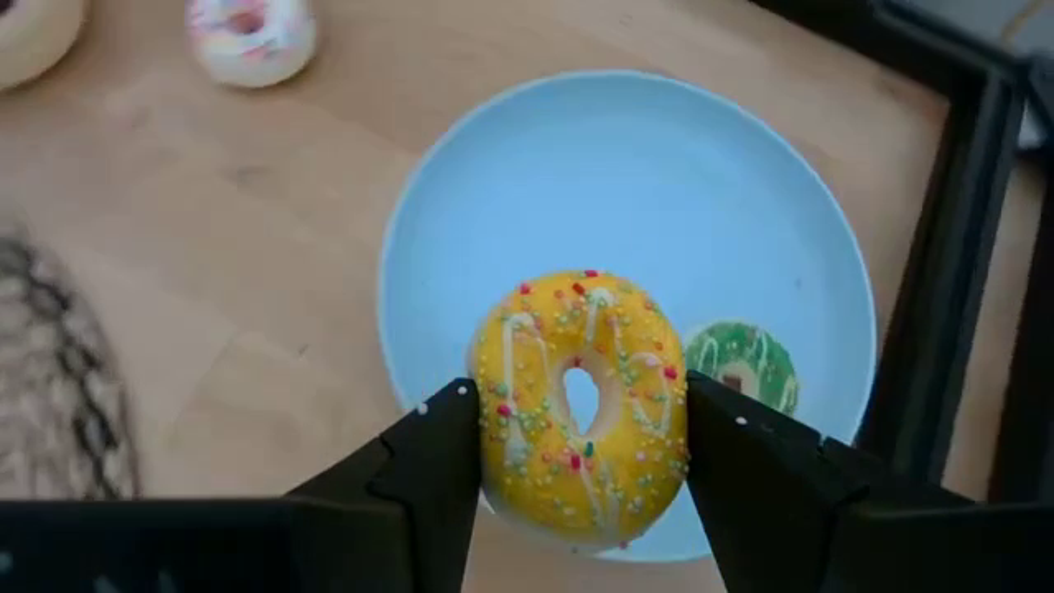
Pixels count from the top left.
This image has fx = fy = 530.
[request] What would you say the width of the yellow sprinkled donut seen at column 580, row 485 is?
[reply] Approx. 3.5 centimeters.
[request] So how far away from us is the green donut seen at column 733, row 353 in this picture?
[reply] Approx. 18.7 centimeters.
[request] What's the range from the camera to the yellow sprinkled donut seen at column 580, row 485?
[reply] Approx. 8.2 centimeters.
[request] Estimate depth: the pale blue plate.
[reply] Approx. 20.9 centimeters.
